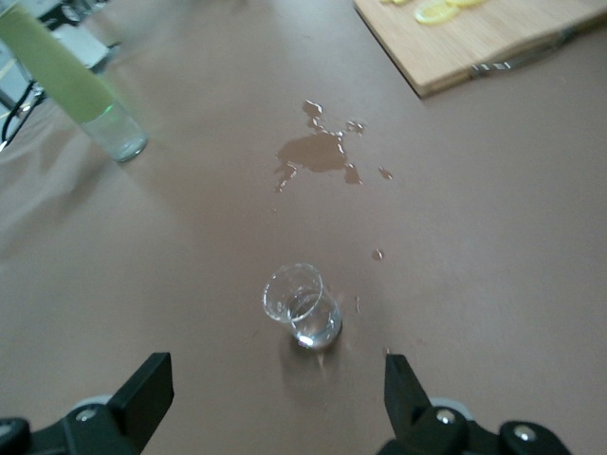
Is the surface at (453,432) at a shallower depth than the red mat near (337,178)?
no red mat visible
